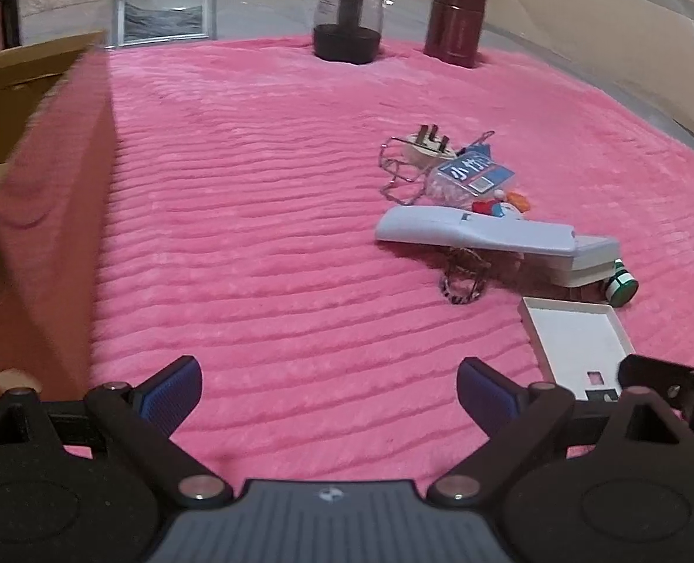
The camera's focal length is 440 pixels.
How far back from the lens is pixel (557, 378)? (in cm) Roughly 24.1cm
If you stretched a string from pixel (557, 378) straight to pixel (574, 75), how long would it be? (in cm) Roughly 119.2cm
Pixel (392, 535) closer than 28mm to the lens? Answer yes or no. No
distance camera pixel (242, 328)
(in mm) Roughly 248mm
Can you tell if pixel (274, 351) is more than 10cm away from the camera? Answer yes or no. Yes
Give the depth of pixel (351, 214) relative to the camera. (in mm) Roughly 348mm
